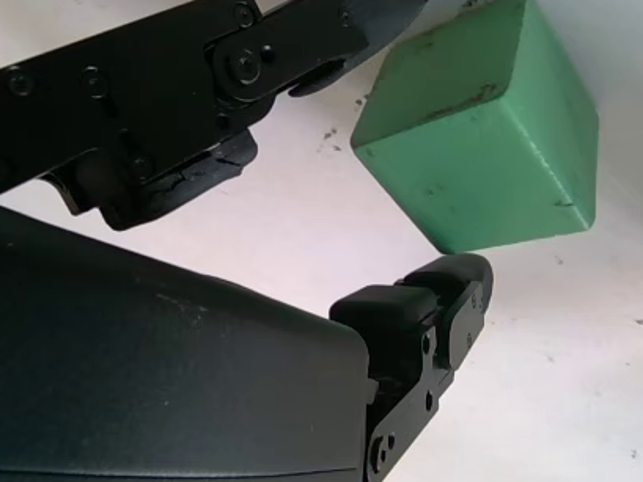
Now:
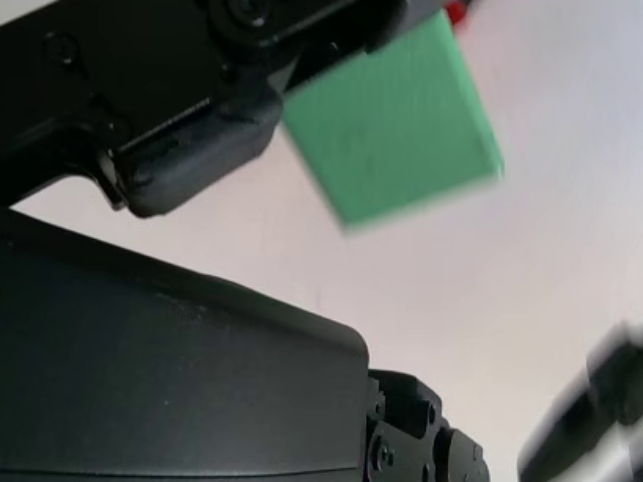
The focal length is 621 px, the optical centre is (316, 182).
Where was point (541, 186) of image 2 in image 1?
out of view
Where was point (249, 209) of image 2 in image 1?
[574, 386]
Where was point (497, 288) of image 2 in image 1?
out of view
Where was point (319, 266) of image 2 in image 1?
[642, 438]
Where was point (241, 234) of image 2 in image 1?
[557, 398]
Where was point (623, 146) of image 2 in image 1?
out of view
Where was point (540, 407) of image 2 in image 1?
out of view
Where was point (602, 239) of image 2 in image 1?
out of view
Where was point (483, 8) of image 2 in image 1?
out of view
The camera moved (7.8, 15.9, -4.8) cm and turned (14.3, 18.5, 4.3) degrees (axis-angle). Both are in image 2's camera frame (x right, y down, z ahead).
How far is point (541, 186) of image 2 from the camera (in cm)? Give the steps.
In image 1: out of view, so can't triangulate
Depth ≈ 33.6 cm
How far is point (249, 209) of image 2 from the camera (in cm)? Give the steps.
In image 1: (574, 386)
Lens distortion: small
Corrected for the turn = (574, 386) rotated by (-14.3, -18.5, -4.3) degrees = (396, 537)
Disparity in y = 537 - 209 = 328 px
Pixels from centre = 537 - 182 = 355 px
Depth = (focal length · move down - pixels from centre · move ahead) / disparity = (621 · 15.9 - 355 · (-4.8)) / 328 = (9873.9 - (-1704)) / 328 = 11577.9 / 328 = 35.3 cm
